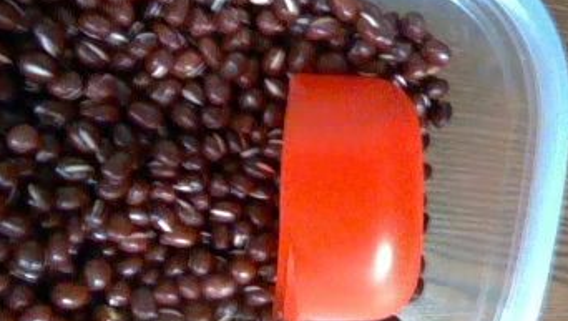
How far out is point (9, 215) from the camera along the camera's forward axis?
10.6 centimetres

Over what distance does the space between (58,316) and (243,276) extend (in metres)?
0.039

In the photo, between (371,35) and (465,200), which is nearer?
(371,35)

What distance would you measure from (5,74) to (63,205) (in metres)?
0.028

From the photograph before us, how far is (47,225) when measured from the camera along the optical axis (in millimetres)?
110

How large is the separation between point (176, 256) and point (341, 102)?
0.162ft

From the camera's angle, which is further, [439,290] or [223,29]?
[439,290]

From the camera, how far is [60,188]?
11.0 centimetres

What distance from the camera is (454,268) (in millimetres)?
205

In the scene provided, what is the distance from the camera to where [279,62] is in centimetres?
12.0

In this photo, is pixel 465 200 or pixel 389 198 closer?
pixel 389 198

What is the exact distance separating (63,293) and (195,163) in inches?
1.49

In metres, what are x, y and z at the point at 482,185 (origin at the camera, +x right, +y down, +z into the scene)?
(0.075, 0.009, 0.202)

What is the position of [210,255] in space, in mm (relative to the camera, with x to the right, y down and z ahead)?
(-16, 21, 120)

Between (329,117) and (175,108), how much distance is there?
34mm

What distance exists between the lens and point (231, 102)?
12.2 cm

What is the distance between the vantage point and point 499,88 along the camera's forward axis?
0.197 metres

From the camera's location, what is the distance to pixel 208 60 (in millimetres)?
118

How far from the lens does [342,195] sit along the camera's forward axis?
4.12 inches

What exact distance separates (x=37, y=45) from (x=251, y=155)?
49mm

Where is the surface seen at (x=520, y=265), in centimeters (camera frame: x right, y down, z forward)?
(5.4, 2.4, 12.3)
